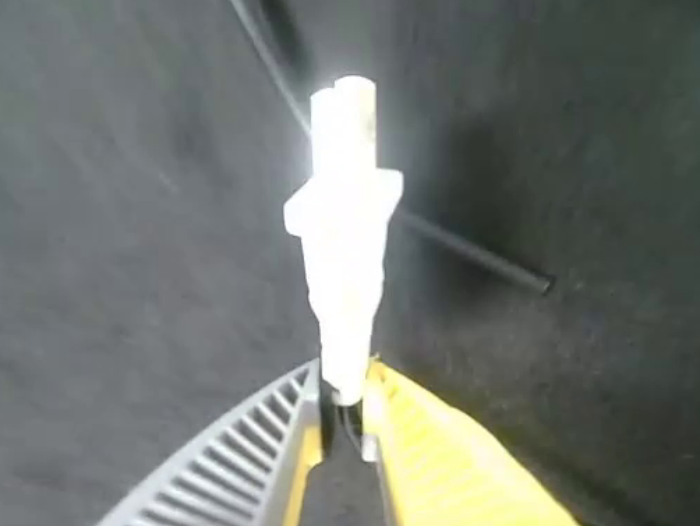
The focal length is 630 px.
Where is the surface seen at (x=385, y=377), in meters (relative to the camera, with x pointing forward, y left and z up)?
(0.126, -0.007, -0.023)

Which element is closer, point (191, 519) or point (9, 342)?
point (191, 519)

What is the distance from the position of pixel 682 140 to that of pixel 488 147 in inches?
1.57

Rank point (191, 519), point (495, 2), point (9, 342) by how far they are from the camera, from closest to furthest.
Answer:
point (191, 519) < point (495, 2) < point (9, 342)

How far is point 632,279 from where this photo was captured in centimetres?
13.8

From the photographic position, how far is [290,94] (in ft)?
0.44

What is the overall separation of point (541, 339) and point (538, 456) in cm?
2.9

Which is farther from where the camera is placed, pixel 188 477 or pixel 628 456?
pixel 628 456

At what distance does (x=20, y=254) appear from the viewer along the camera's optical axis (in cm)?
14.8

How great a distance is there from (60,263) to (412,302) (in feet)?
0.27

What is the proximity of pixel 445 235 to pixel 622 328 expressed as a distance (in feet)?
0.15

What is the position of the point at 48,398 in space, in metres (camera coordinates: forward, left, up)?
(0.155, 0.073, -0.033)

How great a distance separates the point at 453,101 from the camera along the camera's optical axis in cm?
13.3

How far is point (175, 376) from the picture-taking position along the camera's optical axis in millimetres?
151

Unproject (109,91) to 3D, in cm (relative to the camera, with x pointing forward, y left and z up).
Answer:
(13.8, 5.1, 3.6)

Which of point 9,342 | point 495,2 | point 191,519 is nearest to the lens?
point 191,519

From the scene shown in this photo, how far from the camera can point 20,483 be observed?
0.16 meters

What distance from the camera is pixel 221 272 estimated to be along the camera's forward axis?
14.5cm

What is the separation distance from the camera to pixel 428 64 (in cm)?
13.2

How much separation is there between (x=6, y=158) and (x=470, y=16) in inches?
4.11

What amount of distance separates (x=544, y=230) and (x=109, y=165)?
9.6 centimetres

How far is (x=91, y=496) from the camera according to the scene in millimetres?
159

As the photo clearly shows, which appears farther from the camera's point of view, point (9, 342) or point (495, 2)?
point (9, 342)
